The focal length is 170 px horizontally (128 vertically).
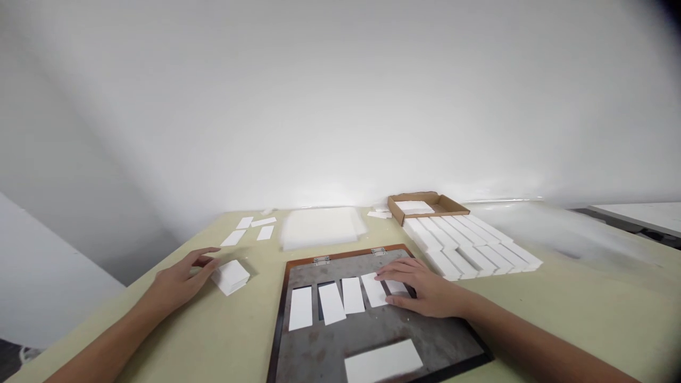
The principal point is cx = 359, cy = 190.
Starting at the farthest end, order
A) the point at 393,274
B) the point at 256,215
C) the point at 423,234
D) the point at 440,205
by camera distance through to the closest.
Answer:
the point at 440,205 > the point at 256,215 > the point at 423,234 > the point at 393,274

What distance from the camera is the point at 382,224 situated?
58.6 centimetres

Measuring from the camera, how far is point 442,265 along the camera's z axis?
391 millimetres

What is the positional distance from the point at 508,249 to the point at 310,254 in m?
0.514

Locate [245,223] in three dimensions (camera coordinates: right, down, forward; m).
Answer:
(-0.389, 0.151, 0.576)

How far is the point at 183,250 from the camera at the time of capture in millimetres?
458

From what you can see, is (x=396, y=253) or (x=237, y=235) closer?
(x=396, y=253)

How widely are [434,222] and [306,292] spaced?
0.425 m

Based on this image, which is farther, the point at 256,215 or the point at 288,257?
the point at 256,215

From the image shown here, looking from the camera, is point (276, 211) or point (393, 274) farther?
point (276, 211)

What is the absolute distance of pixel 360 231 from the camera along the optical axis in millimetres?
539

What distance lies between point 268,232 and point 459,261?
21.52 inches

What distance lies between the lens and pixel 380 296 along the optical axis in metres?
0.323

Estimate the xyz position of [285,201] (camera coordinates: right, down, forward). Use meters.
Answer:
(-0.312, 0.062, 0.719)

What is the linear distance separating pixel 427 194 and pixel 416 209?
10.7cm

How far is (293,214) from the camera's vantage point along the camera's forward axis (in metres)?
0.640

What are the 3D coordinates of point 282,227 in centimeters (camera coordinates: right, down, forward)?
(-25.3, 16.1, 55.8)

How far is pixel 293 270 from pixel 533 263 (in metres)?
0.567

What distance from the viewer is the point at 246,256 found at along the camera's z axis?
0.437 meters

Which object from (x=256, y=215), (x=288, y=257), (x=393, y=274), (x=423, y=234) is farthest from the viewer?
(x=256, y=215)

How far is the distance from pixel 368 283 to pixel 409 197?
448 mm

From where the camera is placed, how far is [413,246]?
0.485 metres

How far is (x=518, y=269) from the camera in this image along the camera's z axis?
39.7 centimetres
